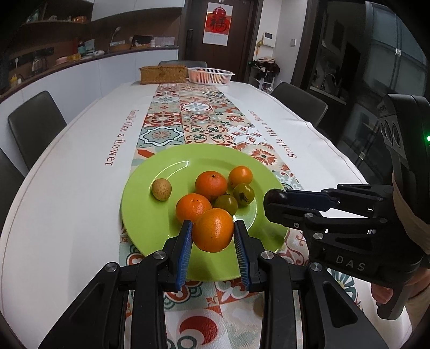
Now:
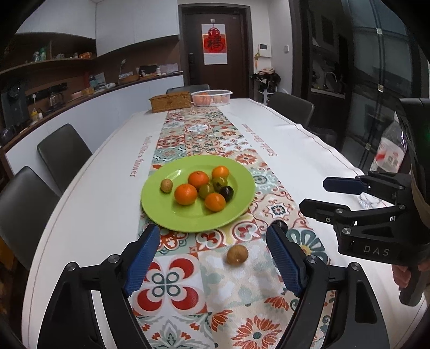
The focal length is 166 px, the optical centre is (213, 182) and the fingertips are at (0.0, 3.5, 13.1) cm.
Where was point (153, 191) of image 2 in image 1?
[140, 195]
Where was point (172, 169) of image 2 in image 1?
[168, 162]
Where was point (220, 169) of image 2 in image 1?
[241, 171]
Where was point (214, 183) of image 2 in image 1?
[236, 193]
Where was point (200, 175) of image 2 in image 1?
[217, 179]
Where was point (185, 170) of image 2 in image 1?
[187, 165]
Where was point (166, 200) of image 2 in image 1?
[160, 214]
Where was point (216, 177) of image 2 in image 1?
[237, 183]
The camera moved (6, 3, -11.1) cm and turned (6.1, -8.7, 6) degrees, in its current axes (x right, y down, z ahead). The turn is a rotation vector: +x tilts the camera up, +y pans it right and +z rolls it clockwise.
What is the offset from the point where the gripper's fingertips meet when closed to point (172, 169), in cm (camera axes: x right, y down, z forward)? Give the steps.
Match in image 1: (168, 162)
Lens distortion: small
Corrected for the turn = (168, 162) rotated by (-6.1, 8.7, -6) degrees = (193, 183)
Parallax in x = 193 - 172 = 21 px
Pixels from centre = 193 - 213 = -20 px
Depth = (focal length * move right - pixels from centre * move ahead) / parallax = (166 * 6 - (-20) * (-11.1)) / 21 = (996 - 222) / 21 = 774 / 21 = 36.9 cm
Right of the camera = (x - centre x) * depth / focal length = (172 - 213) * 36.9 / 166 = -9.1 cm
Down from the camera = (y - centre y) * depth / focal length = (169 - 182) * 36.9 / 166 = -2.9 cm
From the fingertips = (right, down, depth) - fingertips = (-9.1, -2.9, 36.9) - (0.0, 3.5, 13.1) = (-9.1, -6.4, 23.8) cm
Is that point where the fingertips would close? no
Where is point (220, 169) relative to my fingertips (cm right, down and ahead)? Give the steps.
Match in image 1: (241, 171)
Lens distortion: small
Corrected for the turn = (241, 171) rotated by (-6.1, 8.7, -6) degrees = (267, 184)
Parallax in x = 267 - 220 = 47 px
Pixels from centre = 267 - 213 = 54 px
Depth = (focal length * move right - pixels from centre * move ahead) / parallax = (166 * 6 - 54 * (-11.1)) / 47 = (996 - (-599.4)) / 47 = 1595.4 / 47 = 33.9 cm
Right of the camera = (x - centre x) * depth / focal length = (220 - 213) * 33.9 / 166 = 1.4 cm
Down from the camera = (y - centre y) * depth / focal length = (169 - 182) * 33.9 / 166 = -2.7 cm
From the fingertips = (right, down, depth) - fingertips = (1.4, -2.7, 33.9) - (0.0, 3.5, 13.1) = (1.4, -6.2, 20.8) cm
Is that point where the fingertips would close? no
